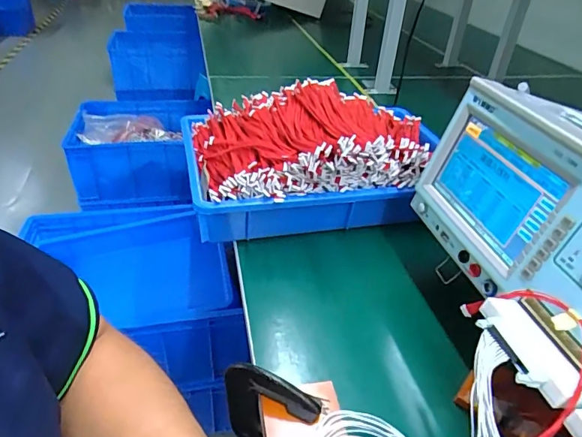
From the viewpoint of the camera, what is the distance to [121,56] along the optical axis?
8.282 feet

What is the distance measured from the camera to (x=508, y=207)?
424mm

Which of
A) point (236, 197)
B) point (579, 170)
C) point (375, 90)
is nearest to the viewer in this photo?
point (579, 170)

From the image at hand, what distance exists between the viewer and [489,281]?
43.3cm

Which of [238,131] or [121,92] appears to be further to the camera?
[121,92]

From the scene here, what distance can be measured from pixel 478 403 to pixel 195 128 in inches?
23.59

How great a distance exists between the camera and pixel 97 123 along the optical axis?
1573 millimetres

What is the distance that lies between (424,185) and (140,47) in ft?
8.37

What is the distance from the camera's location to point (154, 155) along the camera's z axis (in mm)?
1496

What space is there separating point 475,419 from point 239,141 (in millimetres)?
497

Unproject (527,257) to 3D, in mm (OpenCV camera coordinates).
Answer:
(209, 34, 389)

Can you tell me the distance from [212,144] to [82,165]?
3.189ft

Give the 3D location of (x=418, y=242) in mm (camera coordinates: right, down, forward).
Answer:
(183, 35, 631)

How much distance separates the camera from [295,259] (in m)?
0.64

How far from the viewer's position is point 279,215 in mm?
602

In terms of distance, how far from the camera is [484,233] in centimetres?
44.6

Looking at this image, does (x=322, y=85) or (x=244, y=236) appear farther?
(x=322, y=85)

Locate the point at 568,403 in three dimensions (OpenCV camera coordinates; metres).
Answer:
(0.200, 0.133, 0.317)

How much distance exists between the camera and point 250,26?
1924mm

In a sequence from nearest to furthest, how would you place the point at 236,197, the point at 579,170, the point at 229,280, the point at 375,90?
1. the point at 579,170
2. the point at 236,197
3. the point at 229,280
4. the point at 375,90

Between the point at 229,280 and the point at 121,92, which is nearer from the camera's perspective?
the point at 229,280

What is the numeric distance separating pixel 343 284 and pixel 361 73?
2.653ft

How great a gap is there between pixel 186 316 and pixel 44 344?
2.105 feet
